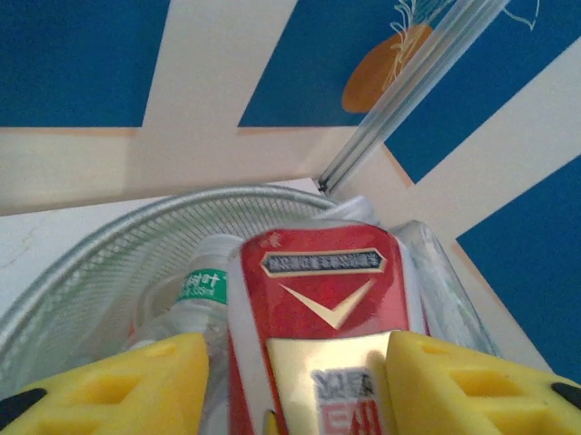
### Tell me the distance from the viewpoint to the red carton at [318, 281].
10.4 centimetres

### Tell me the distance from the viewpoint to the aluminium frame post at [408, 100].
57.9 centimetres

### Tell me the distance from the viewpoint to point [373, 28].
44.0 centimetres

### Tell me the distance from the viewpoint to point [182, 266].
19.7 centimetres

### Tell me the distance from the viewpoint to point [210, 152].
49.2 centimetres

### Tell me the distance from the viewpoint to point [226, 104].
43.0 centimetres

